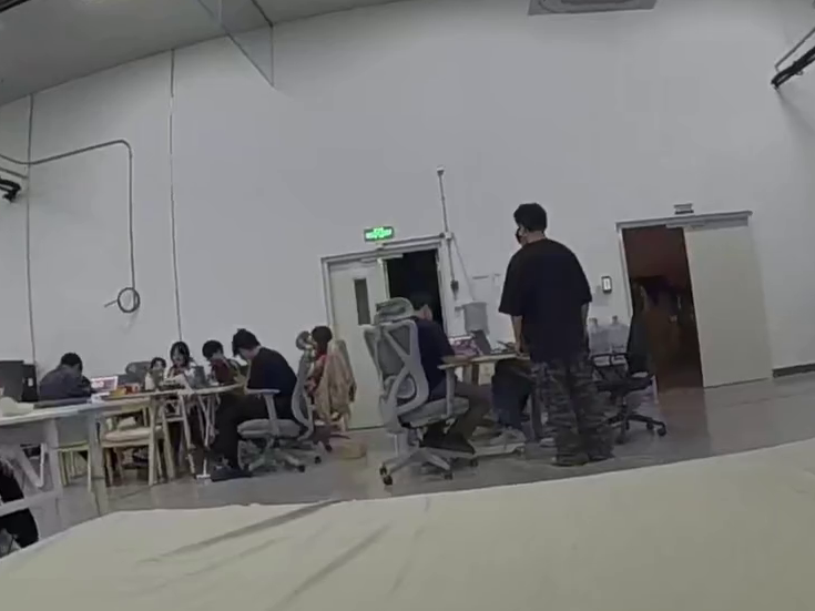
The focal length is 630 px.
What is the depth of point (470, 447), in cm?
436.2
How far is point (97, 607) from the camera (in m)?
0.747
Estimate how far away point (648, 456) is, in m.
4.036
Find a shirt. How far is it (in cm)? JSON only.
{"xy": [544, 292], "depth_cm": 384.1}
